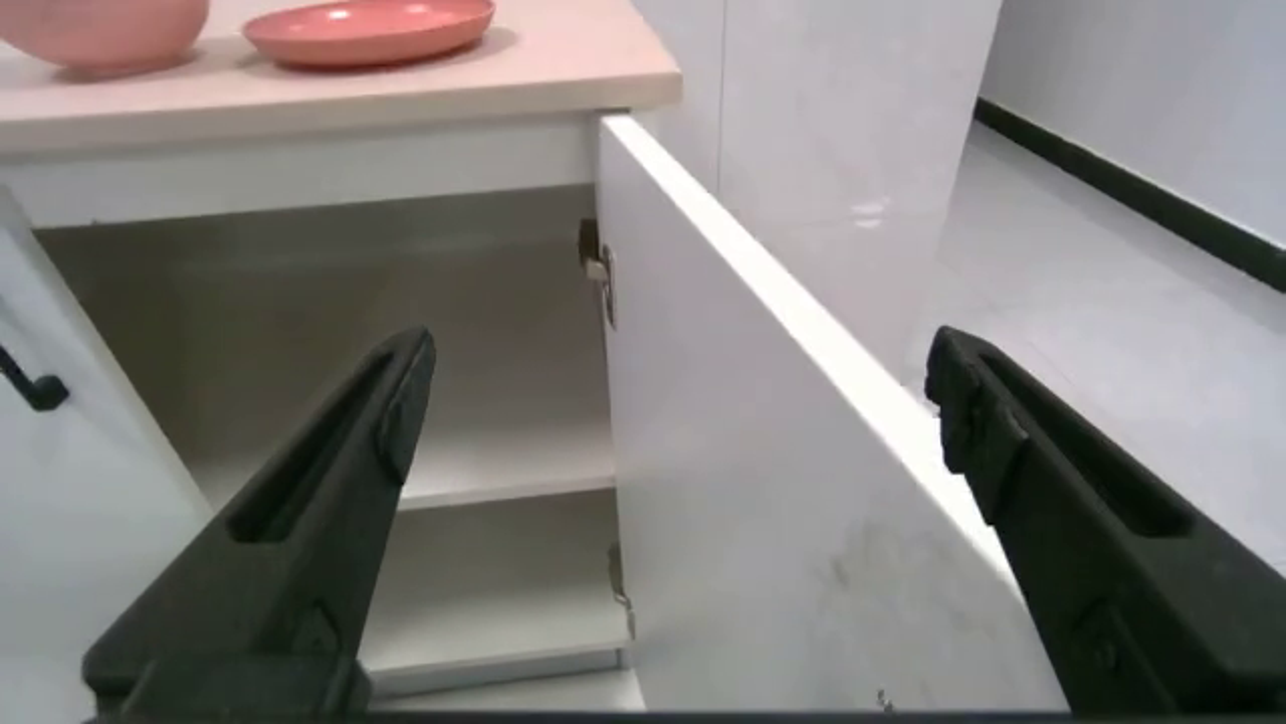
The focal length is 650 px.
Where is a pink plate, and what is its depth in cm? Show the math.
Location: (324, 43)
Edges: (244, 34), (483, 34)
Span in the image = 483 - 244 = 239 px
Actual span ~ 14.9 cm
Depth = focal length * actual span / span in the image = 650 * 14.9 / 239 = 40.5 cm
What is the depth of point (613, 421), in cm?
53.1
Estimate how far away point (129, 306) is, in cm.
83.2
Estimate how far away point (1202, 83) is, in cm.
148.1
